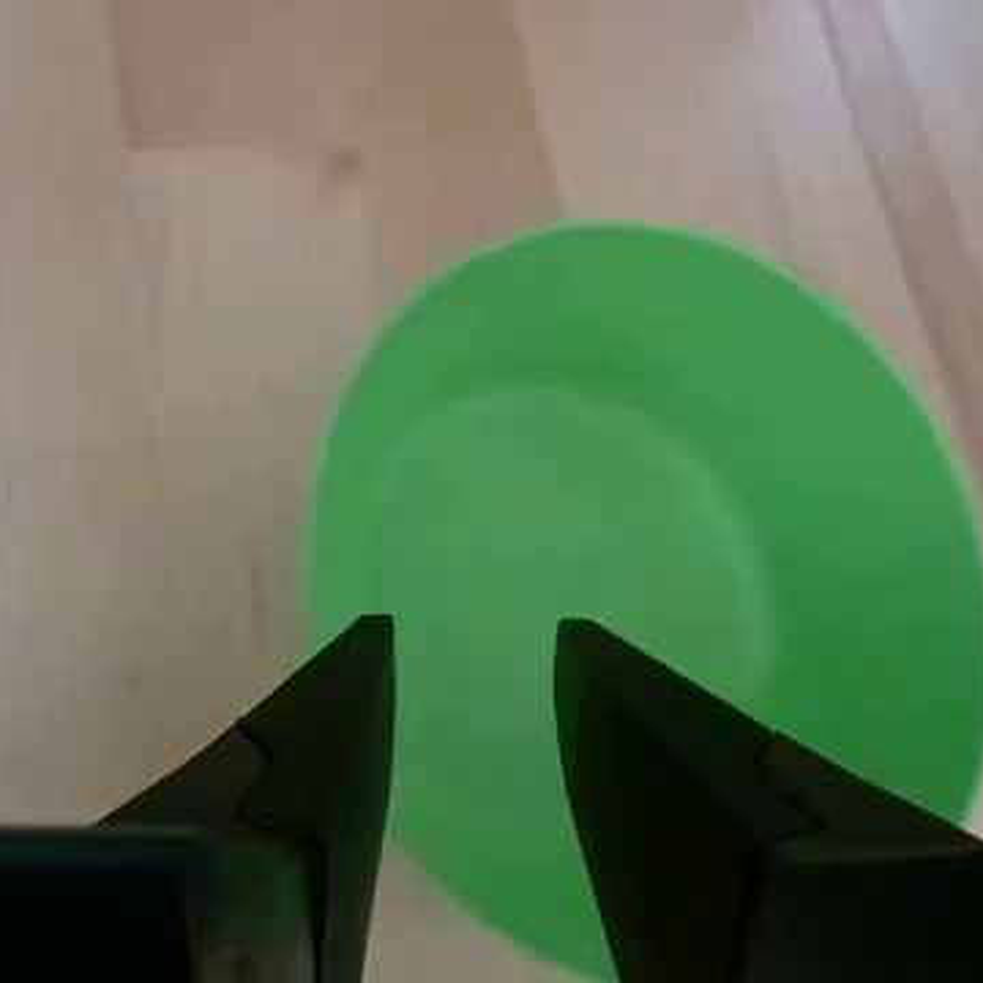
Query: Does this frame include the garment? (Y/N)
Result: N
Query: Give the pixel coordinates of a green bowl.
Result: (656, 550)
